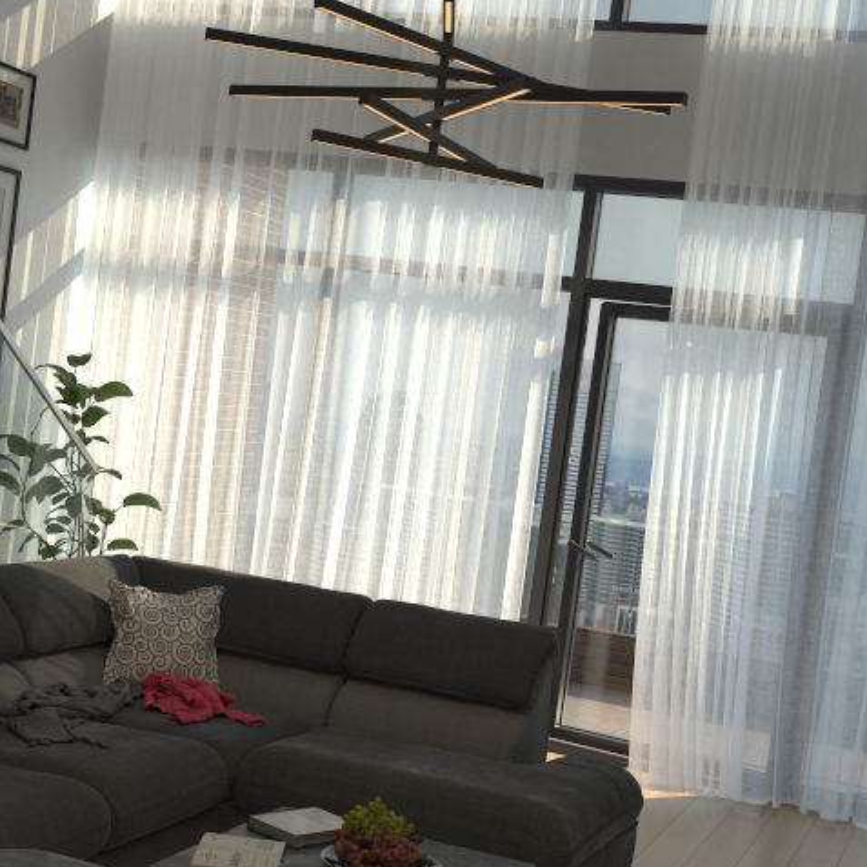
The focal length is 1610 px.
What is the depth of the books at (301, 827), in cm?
403.1
